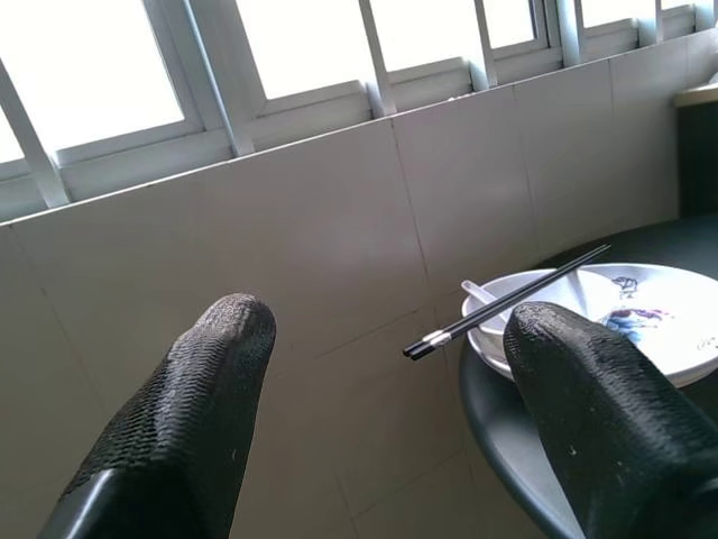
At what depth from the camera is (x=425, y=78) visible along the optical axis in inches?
25.19

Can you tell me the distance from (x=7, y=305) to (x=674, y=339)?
574mm

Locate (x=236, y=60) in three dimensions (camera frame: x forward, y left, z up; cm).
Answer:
(52.0, 14.7, 24.3)

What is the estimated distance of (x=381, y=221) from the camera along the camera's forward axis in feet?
1.768

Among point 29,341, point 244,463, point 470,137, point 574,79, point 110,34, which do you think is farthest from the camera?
point 574,79

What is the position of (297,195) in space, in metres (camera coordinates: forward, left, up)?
(0.485, 0.070, 0.080)

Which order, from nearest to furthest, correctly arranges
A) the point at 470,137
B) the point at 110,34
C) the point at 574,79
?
1. the point at 110,34
2. the point at 470,137
3. the point at 574,79

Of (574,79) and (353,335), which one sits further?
(574,79)

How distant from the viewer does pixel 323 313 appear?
52.3 centimetres

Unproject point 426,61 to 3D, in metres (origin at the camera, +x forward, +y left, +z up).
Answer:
(0.642, -0.091, 0.298)

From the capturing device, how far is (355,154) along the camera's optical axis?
0.509 metres

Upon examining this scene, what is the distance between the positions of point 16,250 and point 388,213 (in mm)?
366

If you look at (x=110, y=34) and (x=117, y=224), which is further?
(x=110, y=34)

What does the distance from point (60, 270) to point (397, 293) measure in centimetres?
35.5

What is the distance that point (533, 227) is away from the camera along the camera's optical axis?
65.9 cm

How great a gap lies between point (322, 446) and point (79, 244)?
351mm

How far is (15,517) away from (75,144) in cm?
36.1

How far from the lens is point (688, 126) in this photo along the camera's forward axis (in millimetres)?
766

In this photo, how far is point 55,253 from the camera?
39.3cm

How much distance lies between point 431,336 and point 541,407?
30.2 centimetres

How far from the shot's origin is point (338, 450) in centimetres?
56.9

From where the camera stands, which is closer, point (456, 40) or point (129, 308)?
point (129, 308)

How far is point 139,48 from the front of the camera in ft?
1.582
